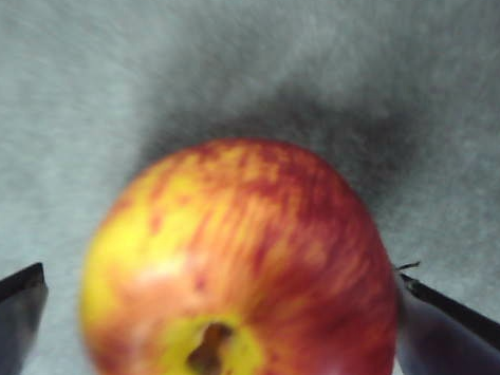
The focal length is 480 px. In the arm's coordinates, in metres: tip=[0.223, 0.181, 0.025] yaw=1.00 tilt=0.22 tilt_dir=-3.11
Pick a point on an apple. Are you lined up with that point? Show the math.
Apple: at (262, 220)
Going straight down, the gripper lands at: (216, 277)
Error right in the picture: about 0.013 m
Error up in the picture: about 0.026 m
Picture right, in the arm's axes = (cos(yaw), sin(yaw)) = (cos(1.00), sin(1.00)) = (0.540, 0.841)
Picture up, in the arm's axes = (-sin(yaw), cos(yaw)) = (-0.841, 0.540)
Move = error right * picture right + error up * picture up = 0.013 * (0.540, 0.841) + 0.026 * (-0.841, 0.540) = (-0.015, 0.025) m
Target = tip + move = (0.223, 0.181) + (-0.015, 0.025) = (0.208, 0.206) m
Length of the move = sqrt((-0.015)^2 + 0.025^2) = 0.029 m
Lined up (within 0.02 m)? 0.029 >= 0.02, so no
